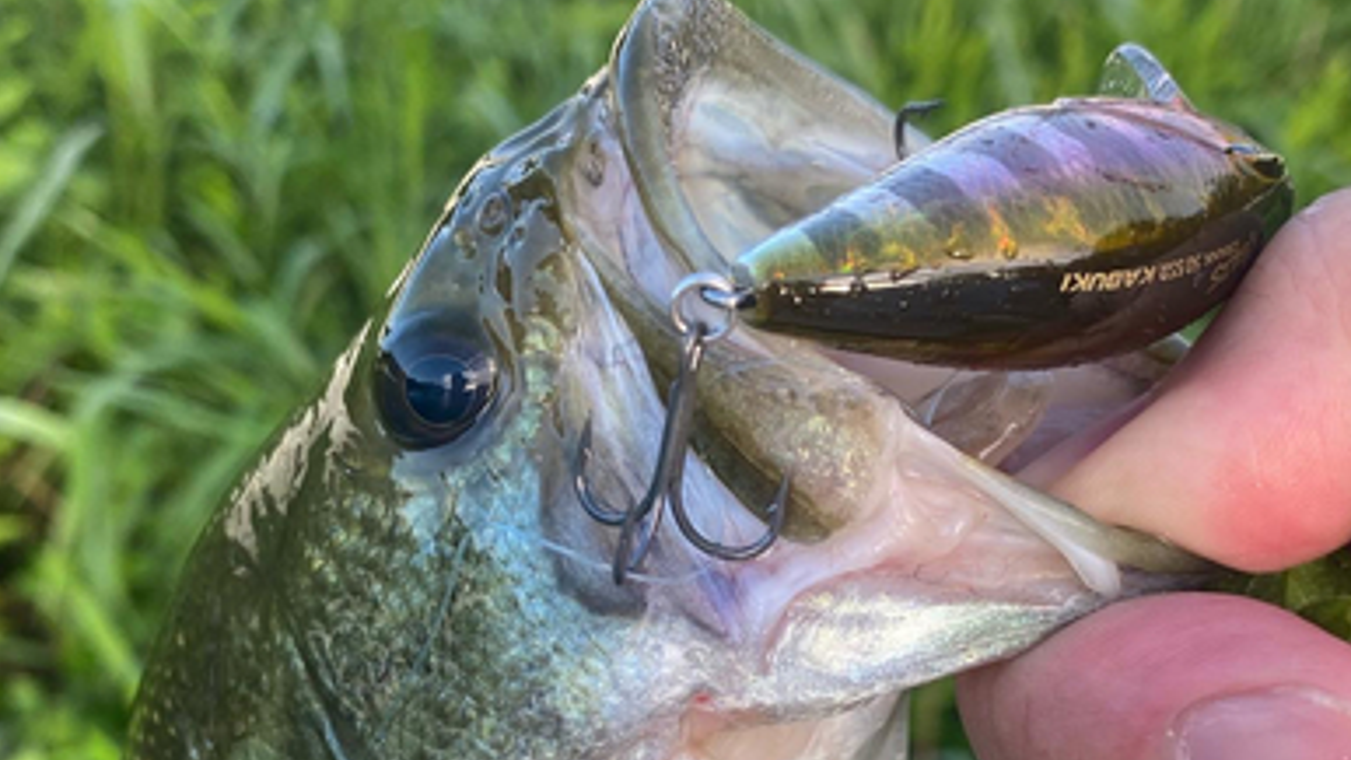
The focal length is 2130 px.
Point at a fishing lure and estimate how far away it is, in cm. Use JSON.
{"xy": [992, 253], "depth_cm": 13.6}
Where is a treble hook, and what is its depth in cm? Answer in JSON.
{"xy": [670, 460], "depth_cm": 14.8}
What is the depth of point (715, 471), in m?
0.154
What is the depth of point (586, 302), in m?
0.158
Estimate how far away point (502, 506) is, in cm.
16.3
